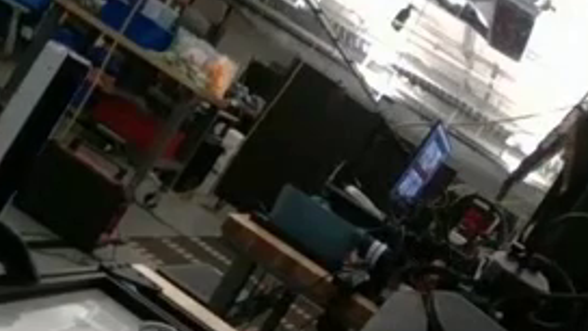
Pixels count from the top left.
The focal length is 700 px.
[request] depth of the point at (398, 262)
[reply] Around 1.74 m
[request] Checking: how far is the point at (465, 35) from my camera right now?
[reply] Around 4.90 m
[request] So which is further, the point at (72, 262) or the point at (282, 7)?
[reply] The point at (282, 7)
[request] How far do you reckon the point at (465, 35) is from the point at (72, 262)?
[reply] Around 3.03 m
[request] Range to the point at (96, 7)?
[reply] Around 4.62 m
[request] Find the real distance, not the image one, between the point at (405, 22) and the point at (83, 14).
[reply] Around 2.13 m
